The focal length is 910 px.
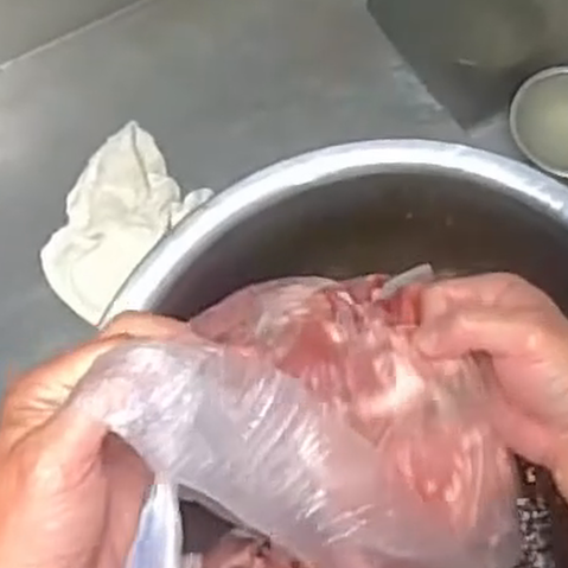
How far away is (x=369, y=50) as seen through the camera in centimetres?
81.1

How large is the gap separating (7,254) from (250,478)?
0.422 metres

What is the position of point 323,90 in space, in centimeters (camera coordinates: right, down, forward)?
(3.5, -17.5, 81.0)

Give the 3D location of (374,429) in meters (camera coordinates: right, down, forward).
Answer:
(0.046, 0.072, 0.464)

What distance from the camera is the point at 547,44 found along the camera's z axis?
1119 mm

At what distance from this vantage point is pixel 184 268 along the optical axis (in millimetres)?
608

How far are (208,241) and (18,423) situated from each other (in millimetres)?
233

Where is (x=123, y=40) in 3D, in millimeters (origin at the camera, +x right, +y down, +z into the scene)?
(-146, -224, 843)

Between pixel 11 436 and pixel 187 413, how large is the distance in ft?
0.228

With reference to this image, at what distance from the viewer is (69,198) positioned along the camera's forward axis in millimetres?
772

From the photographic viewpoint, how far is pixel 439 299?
0.482 meters

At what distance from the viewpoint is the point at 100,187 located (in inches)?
29.61

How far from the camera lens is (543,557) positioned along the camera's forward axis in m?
0.615

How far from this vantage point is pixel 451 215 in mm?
633

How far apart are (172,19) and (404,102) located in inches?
9.29

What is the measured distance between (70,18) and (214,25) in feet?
0.448

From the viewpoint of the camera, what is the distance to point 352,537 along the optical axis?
0.465 metres
